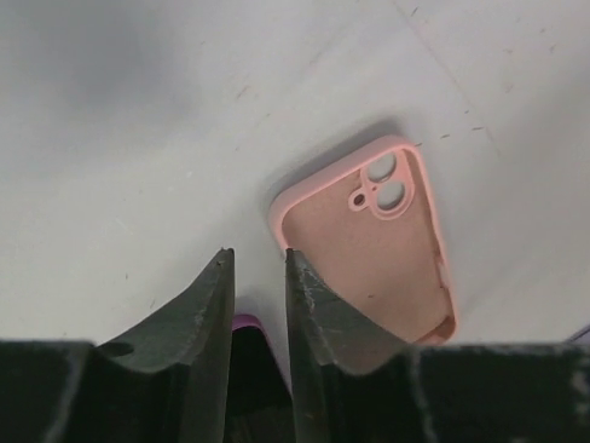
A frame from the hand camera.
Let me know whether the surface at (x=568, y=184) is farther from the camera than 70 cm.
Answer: no
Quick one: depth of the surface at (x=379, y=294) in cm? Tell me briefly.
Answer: Roughly 26.2 cm from the viewpoint.
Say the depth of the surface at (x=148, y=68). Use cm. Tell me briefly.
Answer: Somewhere near 16.1 cm.
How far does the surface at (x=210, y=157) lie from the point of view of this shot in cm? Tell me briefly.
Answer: 18.7 cm.
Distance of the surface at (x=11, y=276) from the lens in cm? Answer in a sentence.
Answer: Its depth is about 17.6 cm.
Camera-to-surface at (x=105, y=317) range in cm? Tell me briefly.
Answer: 20.2 cm, roughly.
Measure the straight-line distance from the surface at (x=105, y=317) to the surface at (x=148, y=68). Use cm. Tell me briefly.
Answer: Best guess: 10.8 cm.
